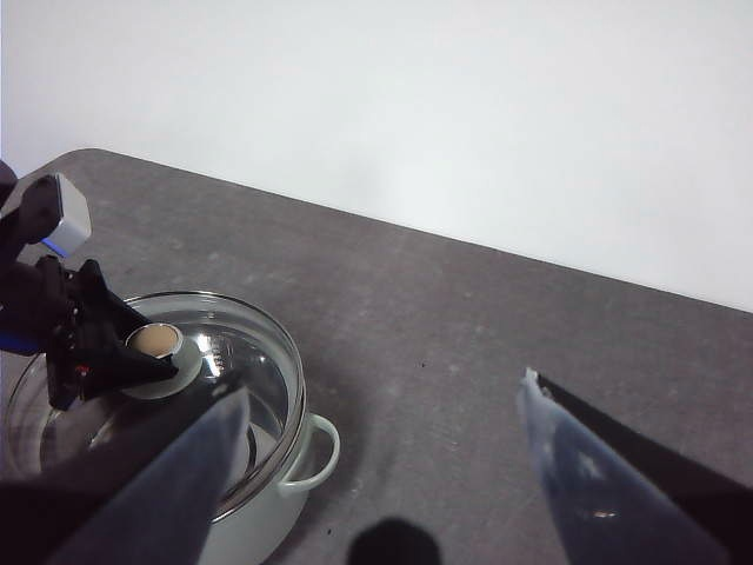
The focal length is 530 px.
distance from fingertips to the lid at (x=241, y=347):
16.7 inches
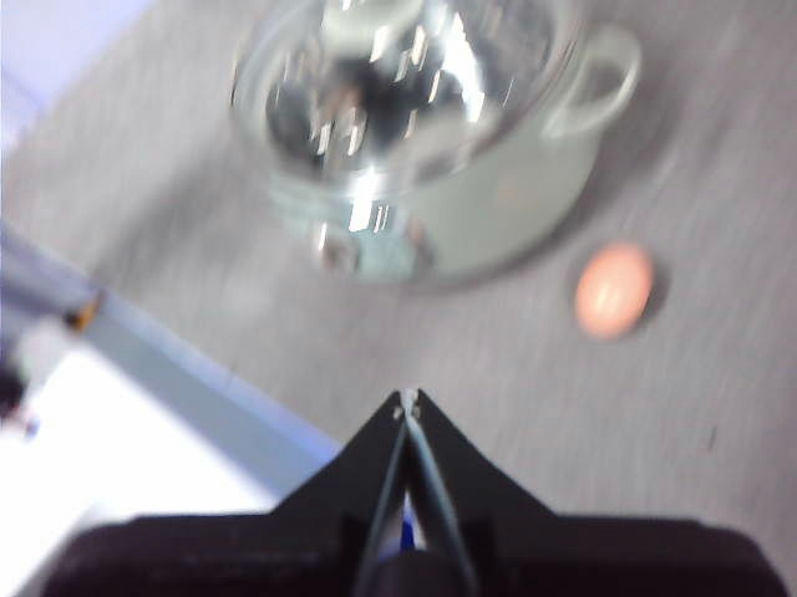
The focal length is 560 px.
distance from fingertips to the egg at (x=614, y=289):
9.9 inches
